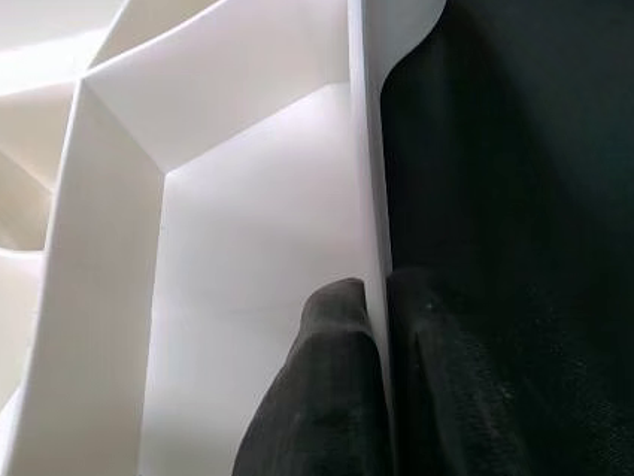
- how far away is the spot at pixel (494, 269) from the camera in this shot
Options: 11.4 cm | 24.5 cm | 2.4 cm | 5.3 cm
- 11.4 cm
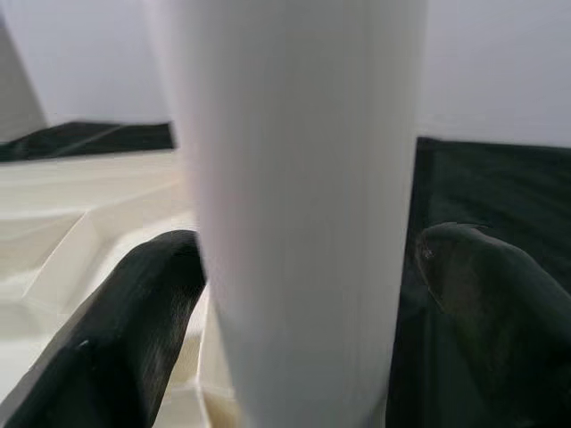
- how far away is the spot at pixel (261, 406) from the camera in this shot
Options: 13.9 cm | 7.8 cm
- 7.8 cm
